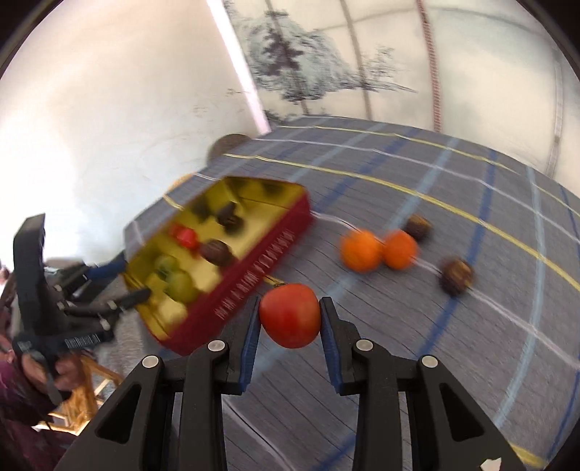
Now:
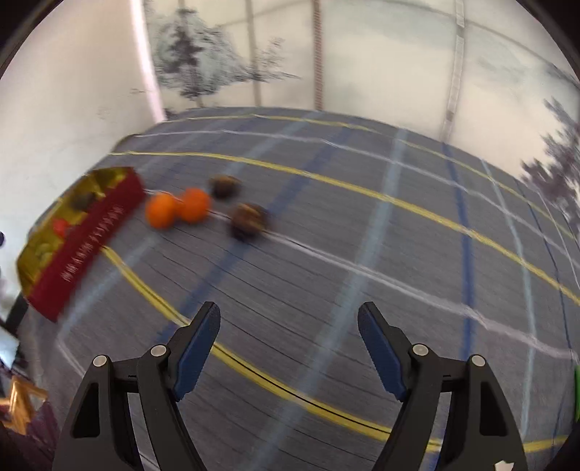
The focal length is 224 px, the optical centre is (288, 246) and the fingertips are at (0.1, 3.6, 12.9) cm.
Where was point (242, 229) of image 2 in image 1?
[459, 287]
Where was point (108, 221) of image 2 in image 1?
[277, 249]
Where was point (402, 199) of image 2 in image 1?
[551, 259]
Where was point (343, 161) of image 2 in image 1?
[501, 207]
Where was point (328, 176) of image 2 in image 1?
[499, 228]
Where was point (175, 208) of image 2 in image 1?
[378, 249]
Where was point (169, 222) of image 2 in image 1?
[373, 265]
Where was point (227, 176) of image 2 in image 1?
[422, 218]
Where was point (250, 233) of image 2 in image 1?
[460, 290]
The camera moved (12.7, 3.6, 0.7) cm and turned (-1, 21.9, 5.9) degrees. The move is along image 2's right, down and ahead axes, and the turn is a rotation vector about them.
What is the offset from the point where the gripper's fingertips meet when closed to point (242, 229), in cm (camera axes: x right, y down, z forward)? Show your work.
Same point in image 1: (459, 287)
Lens distortion: too large to triangulate
Estimated depth ≈ 19.3 cm
Right of the camera = (x - centre x) × depth / focal length = (242 - 288) × 19.3 / 224 = -4.0 cm
Down from the camera = (y - centre y) × depth / focal length = (229 - 246) × 19.3 / 224 = -1.5 cm
Offset = (right, down, depth) - fingertips = (-4.0, -1.5, 19.3) - (0.1, 3.6, 12.9) = (-4.1, -5.1, 6.4) cm
Between the fingers? no
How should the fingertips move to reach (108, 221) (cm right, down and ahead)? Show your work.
Same point in image 1: (277, 249)
Lens distortion: too large to triangulate
Estimated depth ≈ 21.2 cm
Right of the camera ≈ -22.8 cm
Down from the camera ≈ -3.1 cm
Offset = (right, down, depth) - fingertips = (-22.8, -3.1, 21.2) - (0.1, 3.6, 12.9) = (-22.9, -6.7, 8.3) cm
Between the fingers? no
